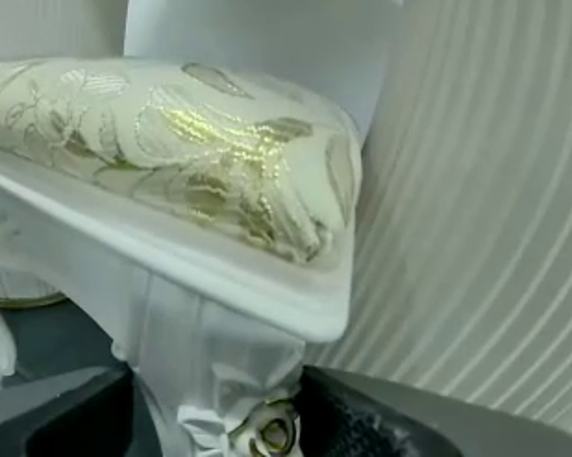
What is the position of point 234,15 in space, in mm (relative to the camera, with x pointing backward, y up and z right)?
(-486, 437, -88)

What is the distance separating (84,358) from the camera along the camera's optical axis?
0.34 m

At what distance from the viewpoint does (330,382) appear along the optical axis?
78 mm

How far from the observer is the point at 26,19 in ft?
0.66

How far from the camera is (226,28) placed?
19.66 inches

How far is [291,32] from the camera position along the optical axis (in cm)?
47.7

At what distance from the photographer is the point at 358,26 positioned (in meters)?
0.45

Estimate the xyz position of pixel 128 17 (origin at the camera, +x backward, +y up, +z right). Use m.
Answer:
(-0.525, 0.537, -0.366)

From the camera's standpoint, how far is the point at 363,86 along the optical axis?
1.591 feet

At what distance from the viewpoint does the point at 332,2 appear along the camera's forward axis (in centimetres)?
43.8

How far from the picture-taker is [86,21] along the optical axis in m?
0.27
